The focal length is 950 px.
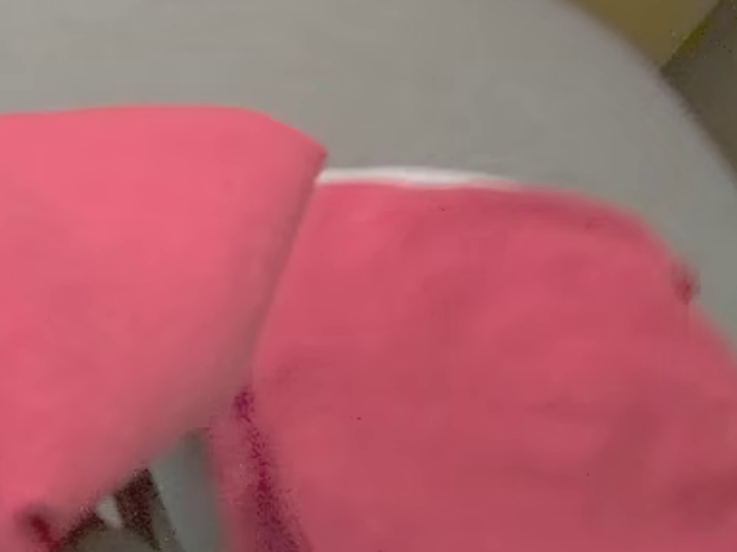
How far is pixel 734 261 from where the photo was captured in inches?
14.62

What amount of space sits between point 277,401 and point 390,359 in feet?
0.123

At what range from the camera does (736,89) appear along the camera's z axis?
657 millimetres

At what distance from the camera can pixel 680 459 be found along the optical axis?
24.4 centimetres

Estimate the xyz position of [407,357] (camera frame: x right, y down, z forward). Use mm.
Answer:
(8, 18, 225)

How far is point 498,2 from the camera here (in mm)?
448

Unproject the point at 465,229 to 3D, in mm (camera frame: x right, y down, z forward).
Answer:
(22, -11, 257)

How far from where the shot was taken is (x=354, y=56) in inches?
14.29

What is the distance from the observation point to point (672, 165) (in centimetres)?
40.7

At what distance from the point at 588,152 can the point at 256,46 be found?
0.125 meters

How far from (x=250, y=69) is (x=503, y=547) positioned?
187mm

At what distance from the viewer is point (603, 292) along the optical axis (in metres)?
0.261

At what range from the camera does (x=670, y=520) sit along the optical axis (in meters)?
0.237

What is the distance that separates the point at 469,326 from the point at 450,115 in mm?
139

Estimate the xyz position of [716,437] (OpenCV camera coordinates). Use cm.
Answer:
(7.5, 3.8, 25.1)

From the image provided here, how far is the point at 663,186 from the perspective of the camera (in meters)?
0.390
